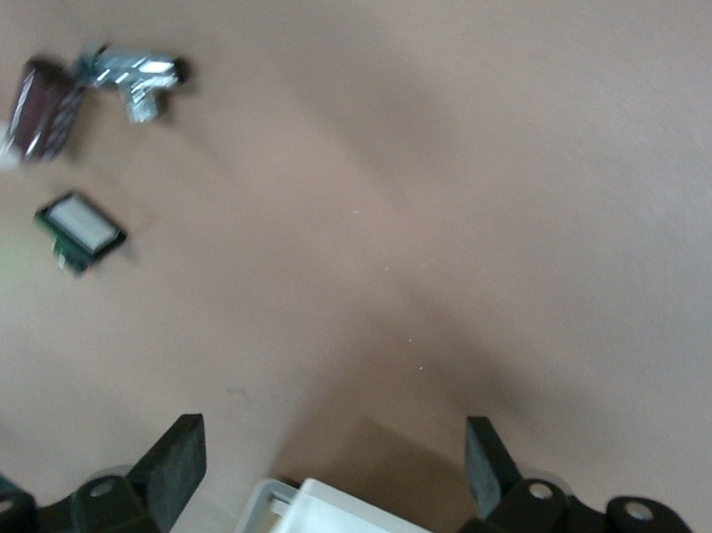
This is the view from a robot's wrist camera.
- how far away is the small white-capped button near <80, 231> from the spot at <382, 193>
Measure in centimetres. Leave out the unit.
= 21.6
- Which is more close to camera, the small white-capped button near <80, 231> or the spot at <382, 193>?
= spot at <382, 193>
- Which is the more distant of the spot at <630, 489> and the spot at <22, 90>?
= spot at <630, 489>
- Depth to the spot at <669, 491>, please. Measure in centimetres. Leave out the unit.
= 31.5
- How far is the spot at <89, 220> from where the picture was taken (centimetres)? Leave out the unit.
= 31.8
